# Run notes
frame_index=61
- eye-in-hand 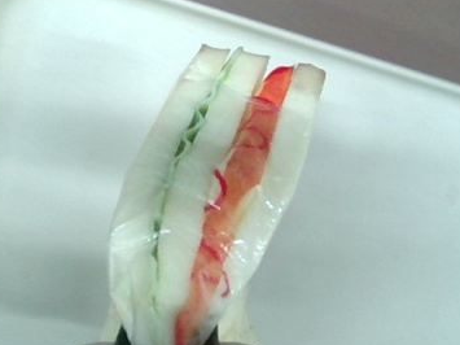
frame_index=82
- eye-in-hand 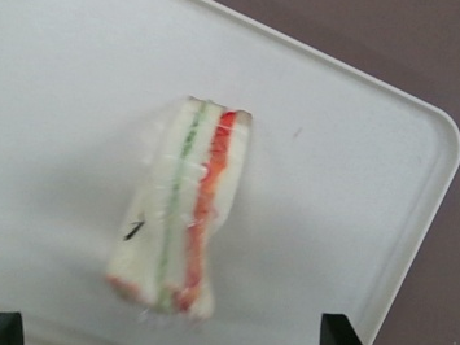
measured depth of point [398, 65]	14 inches.
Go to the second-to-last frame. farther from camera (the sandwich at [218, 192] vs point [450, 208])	Point [450, 208].
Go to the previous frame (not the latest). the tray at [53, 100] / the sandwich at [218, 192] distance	6 inches.
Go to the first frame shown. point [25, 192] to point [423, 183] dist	8 inches.
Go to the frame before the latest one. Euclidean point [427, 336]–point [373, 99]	6 inches.
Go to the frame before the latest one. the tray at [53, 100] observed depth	10 inches.
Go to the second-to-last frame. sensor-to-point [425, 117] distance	10 inches.
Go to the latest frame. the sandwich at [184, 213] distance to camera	14 inches.
